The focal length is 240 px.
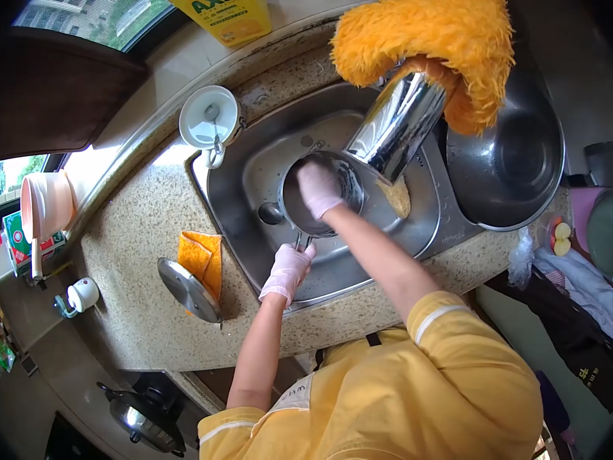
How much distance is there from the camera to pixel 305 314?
0.460 metres

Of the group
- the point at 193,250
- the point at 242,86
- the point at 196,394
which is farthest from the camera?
the point at 196,394

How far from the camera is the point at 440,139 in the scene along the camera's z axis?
48.5cm

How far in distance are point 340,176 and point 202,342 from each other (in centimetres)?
55.1

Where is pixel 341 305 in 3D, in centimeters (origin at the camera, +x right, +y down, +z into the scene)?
(6.9, 14.8, 44.4)

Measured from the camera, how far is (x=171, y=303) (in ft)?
1.644

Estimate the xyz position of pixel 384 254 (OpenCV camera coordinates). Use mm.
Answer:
(116, 36, 335)

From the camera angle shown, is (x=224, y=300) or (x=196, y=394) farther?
(x=196, y=394)

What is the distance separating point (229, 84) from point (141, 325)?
691 millimetres

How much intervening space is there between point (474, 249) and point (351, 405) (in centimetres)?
38.1

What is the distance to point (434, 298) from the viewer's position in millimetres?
237

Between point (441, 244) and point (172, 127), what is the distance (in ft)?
1.837

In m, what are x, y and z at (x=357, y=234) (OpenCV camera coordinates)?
(0.083, 0.008, 0.375)

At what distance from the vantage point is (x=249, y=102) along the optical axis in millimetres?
358

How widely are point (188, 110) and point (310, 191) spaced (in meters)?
0.270

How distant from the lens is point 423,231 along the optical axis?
0.444m

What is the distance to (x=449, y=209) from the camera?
0.384 metres

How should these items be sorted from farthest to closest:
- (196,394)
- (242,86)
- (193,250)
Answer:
(196,394), (193,250), (242,86)

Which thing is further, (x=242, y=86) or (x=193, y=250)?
(x=193, y=250)

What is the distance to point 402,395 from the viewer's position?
160 mm

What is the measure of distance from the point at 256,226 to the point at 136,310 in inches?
17.90

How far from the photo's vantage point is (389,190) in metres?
0.523

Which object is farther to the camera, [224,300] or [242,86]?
[224,300]
